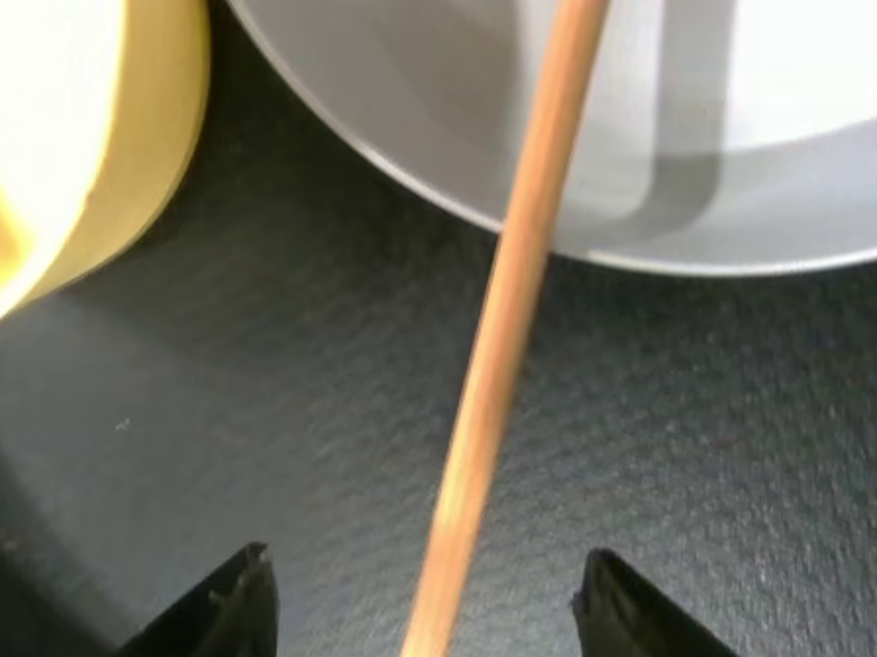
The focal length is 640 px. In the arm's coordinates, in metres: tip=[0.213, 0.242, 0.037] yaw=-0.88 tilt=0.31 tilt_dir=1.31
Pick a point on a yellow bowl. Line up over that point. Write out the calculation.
Yellow bowl: at (4, 108)
Where the gripper would land: (462, 468)
Offset right in the image ≈ -0.104 m
Offset up in the image ≈ 0.077 m
Image right, in the arm's axes = (cos(yaw), sin(yaw)) = (cos(-0.88), sin(-0.88)) = (0.637, -0.771)
Image up, in the arm's axes = (-sin(yaw), cos(yaw)) = (0.771, 0.637)
Move = offset right × image right + offset up × image up = -0.104 × (0.637, -0.771) + 0.077 × (0.771, 0.637) = (-0.007, 0.129) m
Goal = tip + move = (0.213, 0.242) + (-0.007, 0.129) = (0.206, 0.371) m
Length of the move = √((-0.007)² + 0.129²) = 0.129 m
Already lined up (within 0.02 m)? 0.129 ≥ 0.02, so no
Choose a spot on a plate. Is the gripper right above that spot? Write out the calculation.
Plate: at (819, 130)
Where the gripper would land: (462, 468)
Offset right in the image ≈ 0.062 m
Offset up in the image ≈ 0.068 m
Image right, in the arm's axes = (cos(yaw), sin(yaw)) = (cos(-0.88), sin(-0.88)) = (0.637, -0.771)
Image up, in the arm's axes = (-sin(yaw), cos(yaw)) = (0.771, 0.637)
Move = offset right × image right + offset up × image up = 0.062 × (0.637, -0.771) + 0.068 × (0.771, 0.637) = (0.092, -0.004) m
Goal = tip + move = (0.213, 0.242) + (0.092, -0.004) = (0.305, 0.238) m
Length of the move = √(0.092² + (-0.004)²) = 0.092 m
Lined up (within 0.02 m)? 0.092 ≥ 0.02, so no
